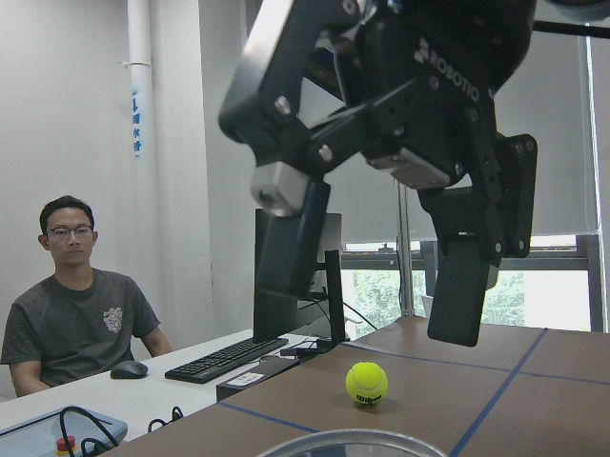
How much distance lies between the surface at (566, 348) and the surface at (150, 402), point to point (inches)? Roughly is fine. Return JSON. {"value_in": 37}
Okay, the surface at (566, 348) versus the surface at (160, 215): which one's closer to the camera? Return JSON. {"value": "surface at (566, 348)"}
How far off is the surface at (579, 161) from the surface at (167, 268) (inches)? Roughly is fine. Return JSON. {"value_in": 87}
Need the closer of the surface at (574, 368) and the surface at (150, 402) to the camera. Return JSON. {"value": "surface at (574, 368)"}
